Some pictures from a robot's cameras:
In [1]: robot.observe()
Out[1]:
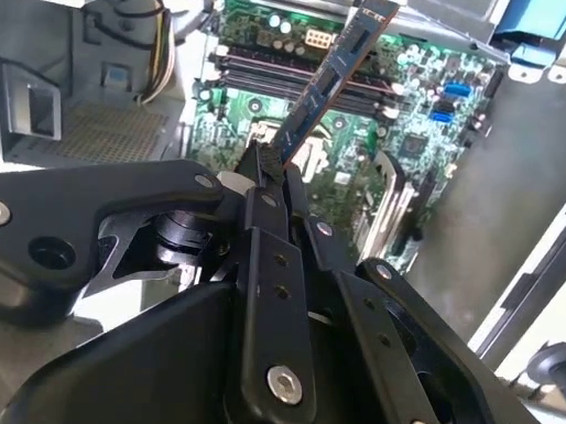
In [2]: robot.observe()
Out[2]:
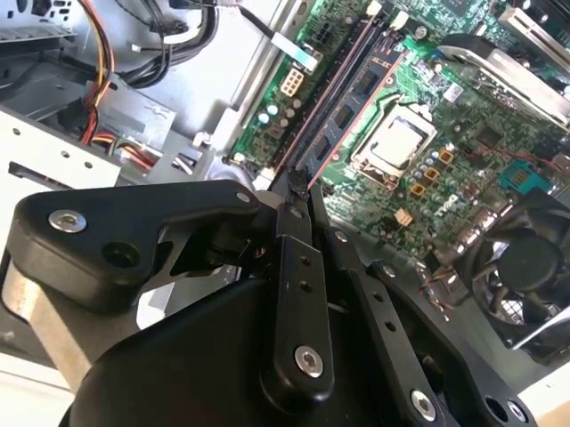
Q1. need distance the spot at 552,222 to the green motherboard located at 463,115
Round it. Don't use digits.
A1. four inches

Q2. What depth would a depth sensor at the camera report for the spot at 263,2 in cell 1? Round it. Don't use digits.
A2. thirteen inches

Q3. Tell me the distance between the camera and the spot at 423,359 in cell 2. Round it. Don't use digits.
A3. four inches

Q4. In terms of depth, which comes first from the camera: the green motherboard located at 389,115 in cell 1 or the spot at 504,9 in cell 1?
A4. the spot at 504,9 in cell 1

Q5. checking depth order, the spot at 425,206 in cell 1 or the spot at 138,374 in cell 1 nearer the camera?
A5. the spot at 138,374 in cell 1

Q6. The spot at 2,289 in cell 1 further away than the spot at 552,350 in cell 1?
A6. no

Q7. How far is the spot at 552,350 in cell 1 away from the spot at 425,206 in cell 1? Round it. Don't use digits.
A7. twelve inches

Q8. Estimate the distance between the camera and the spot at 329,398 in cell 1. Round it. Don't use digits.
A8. three inches

